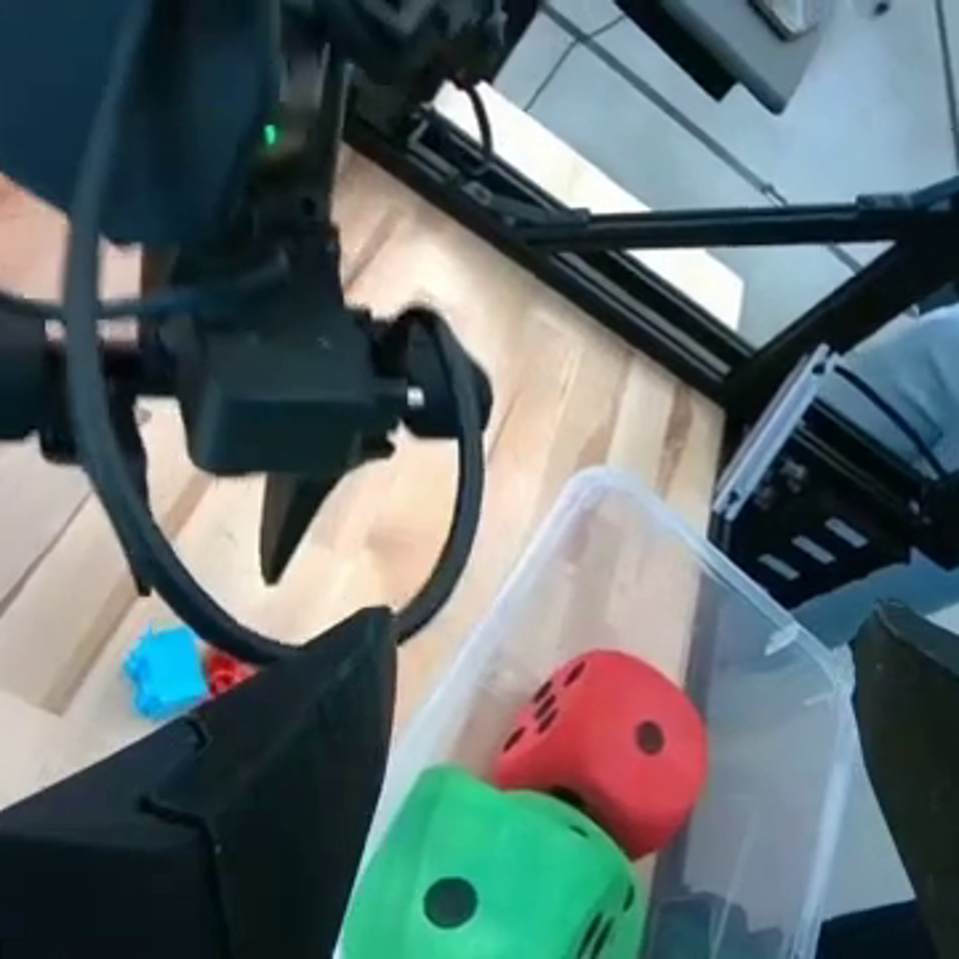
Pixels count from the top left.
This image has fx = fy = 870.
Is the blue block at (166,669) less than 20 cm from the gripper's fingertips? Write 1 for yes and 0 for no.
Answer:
0
